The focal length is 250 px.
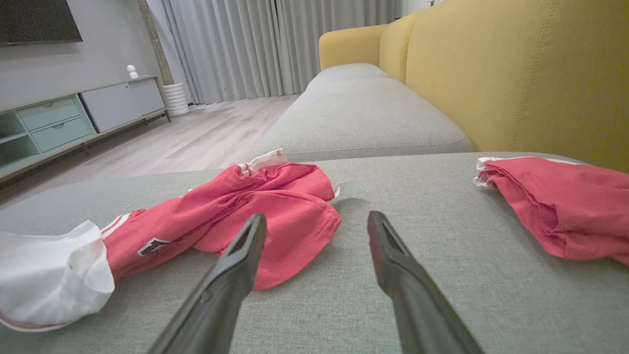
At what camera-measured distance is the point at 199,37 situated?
3459mm

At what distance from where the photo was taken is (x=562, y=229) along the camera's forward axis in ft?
0.60

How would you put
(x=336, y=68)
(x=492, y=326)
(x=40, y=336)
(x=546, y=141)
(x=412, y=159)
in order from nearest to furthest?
(x=492, y=326) → (x=40, y=336) → (x=412, y=159) → (x=546, y=141) → (x=336, y=68)

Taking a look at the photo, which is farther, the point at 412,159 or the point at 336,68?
the point at 336,68

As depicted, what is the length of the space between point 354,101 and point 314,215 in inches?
28.57

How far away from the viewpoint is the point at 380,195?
300 mm

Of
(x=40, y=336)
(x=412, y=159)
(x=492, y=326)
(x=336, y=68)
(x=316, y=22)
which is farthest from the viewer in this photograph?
(x=316, y=22)

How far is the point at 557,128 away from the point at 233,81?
12.329ft

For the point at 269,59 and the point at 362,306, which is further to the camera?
the point at 269,59

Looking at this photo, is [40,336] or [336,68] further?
[336,68]

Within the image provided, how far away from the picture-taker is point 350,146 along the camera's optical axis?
0.59 meters

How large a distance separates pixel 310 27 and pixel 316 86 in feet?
7.46

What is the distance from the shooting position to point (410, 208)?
0.27 metres

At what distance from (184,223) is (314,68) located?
357.0 cm

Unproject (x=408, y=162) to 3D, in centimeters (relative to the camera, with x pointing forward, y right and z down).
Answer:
(40.0, 14.7, -2.2)

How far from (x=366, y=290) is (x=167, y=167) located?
1700 mm

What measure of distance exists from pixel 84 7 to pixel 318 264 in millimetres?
3355

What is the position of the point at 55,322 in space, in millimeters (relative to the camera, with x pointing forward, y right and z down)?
(176, -201, 112)

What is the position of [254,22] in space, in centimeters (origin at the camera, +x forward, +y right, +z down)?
(332.3, -75.3, -192.1)

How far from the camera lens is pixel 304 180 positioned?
255 millimetres

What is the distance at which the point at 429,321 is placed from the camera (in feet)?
0.20

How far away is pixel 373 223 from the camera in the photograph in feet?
0.33

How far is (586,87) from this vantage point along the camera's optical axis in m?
0.44
